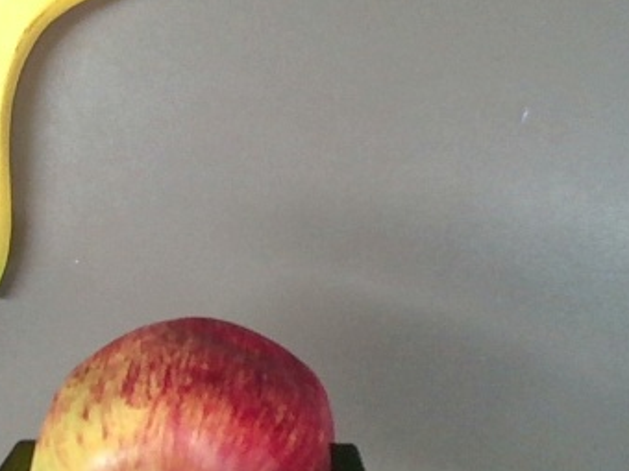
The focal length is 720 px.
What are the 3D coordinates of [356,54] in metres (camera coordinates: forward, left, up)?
(0.353, -0.019, 0.088)

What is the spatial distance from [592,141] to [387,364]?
150 millimetres

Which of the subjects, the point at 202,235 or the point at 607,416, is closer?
the point at 202,235

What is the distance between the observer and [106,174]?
1.130 feet

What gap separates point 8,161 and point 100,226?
5.4 cm

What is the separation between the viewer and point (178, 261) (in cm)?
35.2

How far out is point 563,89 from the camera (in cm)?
36.6

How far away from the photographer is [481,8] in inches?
14.09

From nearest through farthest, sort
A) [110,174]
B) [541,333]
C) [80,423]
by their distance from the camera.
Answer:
[80,423], [110,174], [541,333]

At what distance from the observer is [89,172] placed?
343mm

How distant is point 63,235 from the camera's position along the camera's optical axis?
0.345 m

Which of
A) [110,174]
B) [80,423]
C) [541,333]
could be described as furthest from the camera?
[541,333]

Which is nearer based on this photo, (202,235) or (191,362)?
(191,362)

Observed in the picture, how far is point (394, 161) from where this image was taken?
1.181 feet

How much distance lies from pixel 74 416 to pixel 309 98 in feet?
0.798

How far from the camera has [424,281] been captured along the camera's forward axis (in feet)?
1.205

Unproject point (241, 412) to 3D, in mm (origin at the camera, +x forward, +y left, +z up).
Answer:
(138, 14, -34)

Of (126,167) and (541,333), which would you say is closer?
(126,167)

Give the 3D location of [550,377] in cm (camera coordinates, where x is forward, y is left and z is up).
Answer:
(37.9, -11.8, -7.2)

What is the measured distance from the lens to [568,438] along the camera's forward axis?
0.383 meters

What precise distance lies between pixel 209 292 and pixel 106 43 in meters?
0.133

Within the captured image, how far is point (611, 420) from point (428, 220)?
0.141m

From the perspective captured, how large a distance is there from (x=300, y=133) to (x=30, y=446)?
0.760 ft
